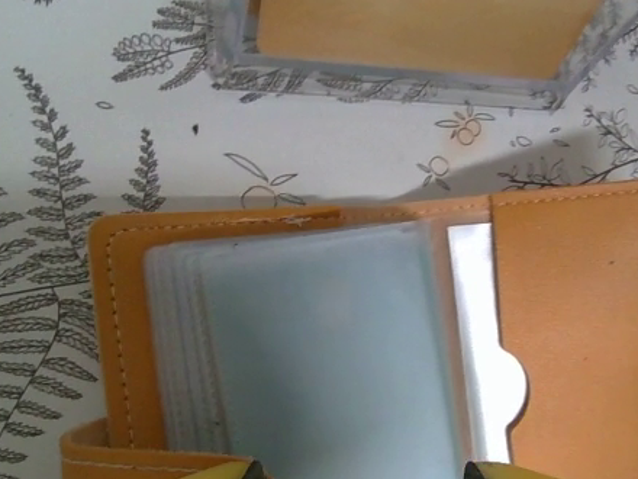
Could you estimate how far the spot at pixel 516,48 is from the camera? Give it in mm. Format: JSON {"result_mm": 151}
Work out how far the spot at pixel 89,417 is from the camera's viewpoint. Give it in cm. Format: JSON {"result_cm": 12.5}
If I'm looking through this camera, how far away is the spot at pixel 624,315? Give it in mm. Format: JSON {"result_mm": 141}
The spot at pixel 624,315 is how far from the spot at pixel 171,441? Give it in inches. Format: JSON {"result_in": 4.5}
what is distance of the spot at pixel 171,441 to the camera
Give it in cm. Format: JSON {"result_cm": 11.5}
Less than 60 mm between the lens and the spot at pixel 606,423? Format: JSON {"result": false}
